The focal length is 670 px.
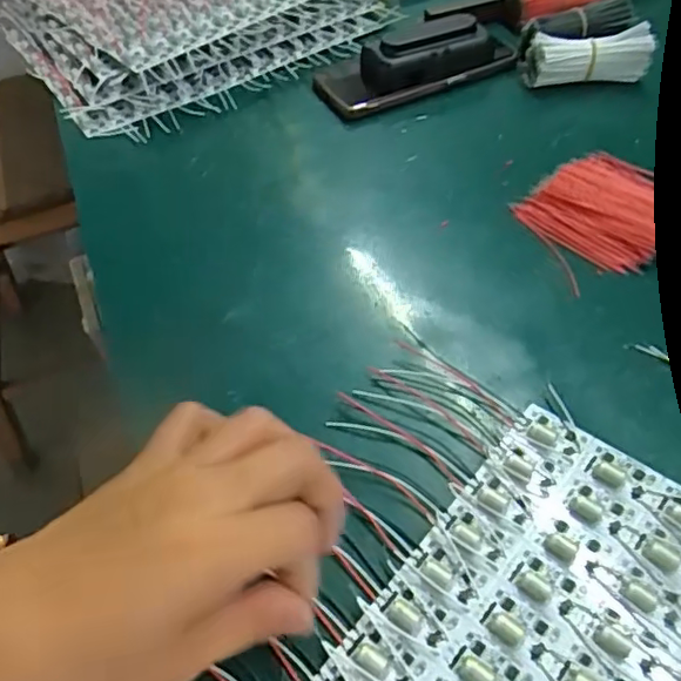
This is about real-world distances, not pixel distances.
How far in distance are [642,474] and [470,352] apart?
0.347ft

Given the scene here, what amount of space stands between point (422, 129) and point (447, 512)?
315 mm

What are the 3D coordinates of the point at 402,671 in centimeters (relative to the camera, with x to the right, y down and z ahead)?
(2.5, 13.3, 27.0)

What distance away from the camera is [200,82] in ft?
1.879

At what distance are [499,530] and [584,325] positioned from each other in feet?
0.459

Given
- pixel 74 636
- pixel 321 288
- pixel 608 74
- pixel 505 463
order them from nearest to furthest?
pixel 74 636 → pixel 505 463 → pixel 321 288 → pixel 608 74

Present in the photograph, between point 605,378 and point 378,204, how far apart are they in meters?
0.190

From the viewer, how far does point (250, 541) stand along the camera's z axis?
22.9cm

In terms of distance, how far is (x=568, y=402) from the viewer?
0.348 meters

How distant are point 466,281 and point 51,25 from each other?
1.563 feet

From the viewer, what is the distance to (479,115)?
52.4cm

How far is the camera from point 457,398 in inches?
13.92

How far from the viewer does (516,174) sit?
1.557 feet

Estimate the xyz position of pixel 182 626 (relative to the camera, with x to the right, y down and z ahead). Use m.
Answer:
(-0.051, 0.093, 0.219)

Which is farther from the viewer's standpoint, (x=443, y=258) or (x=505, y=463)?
(x=443, y=258)

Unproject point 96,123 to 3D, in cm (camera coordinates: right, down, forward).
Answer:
(-19.9, -17.7, 54.9)

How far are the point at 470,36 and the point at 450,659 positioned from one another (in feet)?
1.528

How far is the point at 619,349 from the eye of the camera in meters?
0.369

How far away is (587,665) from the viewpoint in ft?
0.874

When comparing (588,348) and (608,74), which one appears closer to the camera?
(588,348)

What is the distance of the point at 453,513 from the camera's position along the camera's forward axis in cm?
31.2

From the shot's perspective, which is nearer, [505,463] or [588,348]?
[505,463]

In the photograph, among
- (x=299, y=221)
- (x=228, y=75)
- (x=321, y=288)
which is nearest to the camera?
(x=321, y=288)
